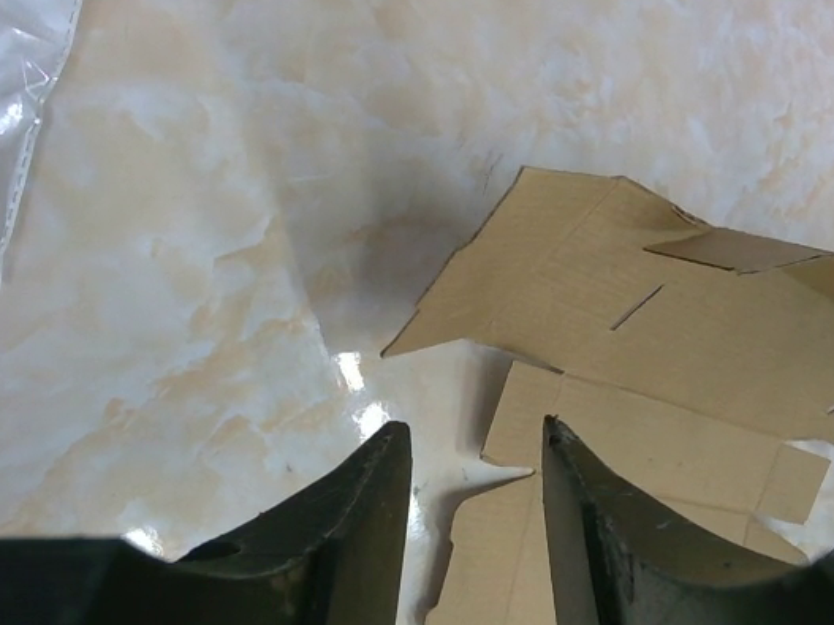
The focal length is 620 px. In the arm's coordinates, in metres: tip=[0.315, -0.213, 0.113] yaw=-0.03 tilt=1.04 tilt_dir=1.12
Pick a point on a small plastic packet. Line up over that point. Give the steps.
Small plastic packet: at (13, 19)
Spot straight below the gripper: (329, 417)
Gap right in the picture ≈ -0.098 m
Gap up in the picture ≈ 0.116 m
Picture right, in the arm's axes = (cos(yaw), sin(yaw)) = (cos(-0.03), sin(-0.03)) = (1.000, -0.030)
Picture up, in the arm's axes = (-sin(yaw), cos(yaw)) = (0.030, 1.000)
Move = gap right × picture right + gap up × picture up = -0.098 × (1.000, -0.030) + 0.116 × (0.030, 1.000) = (-0.095, 0.119) m
Target = tip + move = (0.315, -0.213) + (-0.095, 0.119) = (0.220, -0.094) m
Length of the move = √((-0.095)² + 0.119²) = 0.152 m
Lined up before the move (within 0.02 m)? 0.152 ≥ 0.02, so no
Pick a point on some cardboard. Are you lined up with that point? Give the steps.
Cardboard: at (695, 344)
Spot straight below the gripper: (329, 417)
Gap right in the picture ≈ 0.172 m
Gap up in the picture ≈ 0.030 m
Picture right, in the arm's axes = (cos(yaw), sin(yaw)) = (cos(-0.03), sin(-0.03)) = (1.000, -0.030)
Picture up, in the arm's axes = (-sin(yaw), cos(yaw)) = (0.030, 1.000)
Move = gap right × picture right + gap up × picture up = 0.172 × (1.000, -0.030) + 0.030 × (0.030, 1.000) = (0.173, 0.025) m
Target = tip + move = (0.315, -0.213) + (0.173, 0.025) = (0.488, -0.188) m
Length of the move = √(0.173² + 0.025²) = 0.175 m
Lined up (within 0.02 m)? 0.175 ≥ 0.02, so no
